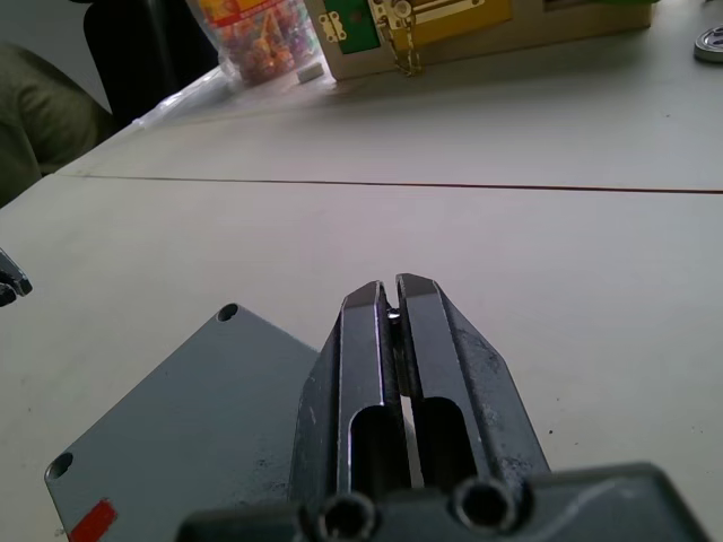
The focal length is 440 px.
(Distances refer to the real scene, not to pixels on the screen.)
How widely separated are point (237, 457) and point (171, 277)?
0.653 ft

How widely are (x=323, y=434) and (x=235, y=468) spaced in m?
0.05

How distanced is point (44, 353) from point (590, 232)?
0.30 meters

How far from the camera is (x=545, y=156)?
23.5 cm

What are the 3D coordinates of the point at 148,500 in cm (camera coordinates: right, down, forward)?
(-5.1, 5.5, 10.4)

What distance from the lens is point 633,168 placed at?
205 mm

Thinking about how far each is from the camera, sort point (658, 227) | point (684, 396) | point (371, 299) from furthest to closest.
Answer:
1. point (658, 227)
2. point (684, 396)
3. point (371, 299)

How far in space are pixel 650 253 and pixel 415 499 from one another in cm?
15.7

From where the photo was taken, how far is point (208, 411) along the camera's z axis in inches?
4.64

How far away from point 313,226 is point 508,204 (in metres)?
0.11

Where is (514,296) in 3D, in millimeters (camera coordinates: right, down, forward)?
(59, 11, 172)

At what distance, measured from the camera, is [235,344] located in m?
0.13

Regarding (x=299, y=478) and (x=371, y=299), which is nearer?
(x=299, y=478)

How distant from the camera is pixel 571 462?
0.12m

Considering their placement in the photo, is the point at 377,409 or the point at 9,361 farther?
the point at 9,361

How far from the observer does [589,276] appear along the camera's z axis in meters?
0.17

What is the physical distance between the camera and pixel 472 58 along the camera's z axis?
0.36 metres

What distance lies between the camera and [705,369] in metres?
0.13

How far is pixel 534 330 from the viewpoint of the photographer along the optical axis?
0.16 m

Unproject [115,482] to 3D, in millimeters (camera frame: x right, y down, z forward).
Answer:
(-63, 54, 110)

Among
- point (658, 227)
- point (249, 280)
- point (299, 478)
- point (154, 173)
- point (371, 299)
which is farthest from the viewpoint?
point (154, 173)

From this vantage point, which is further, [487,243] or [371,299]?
[487,243]

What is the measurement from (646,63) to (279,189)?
0.797 ft
